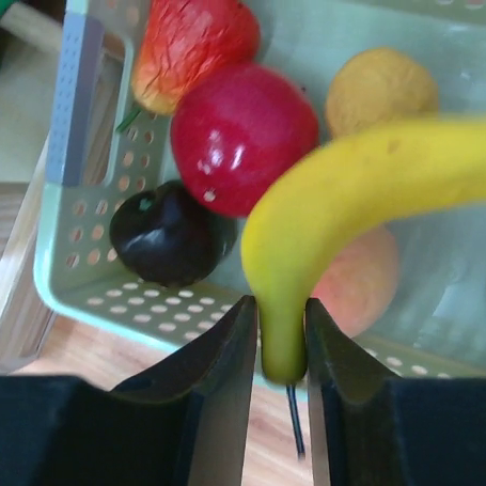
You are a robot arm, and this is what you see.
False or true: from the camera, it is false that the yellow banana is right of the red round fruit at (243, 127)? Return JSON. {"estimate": "false"}
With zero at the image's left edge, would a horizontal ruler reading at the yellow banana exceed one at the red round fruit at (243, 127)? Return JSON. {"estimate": "yes"}
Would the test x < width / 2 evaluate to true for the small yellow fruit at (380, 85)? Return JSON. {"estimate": "no"}
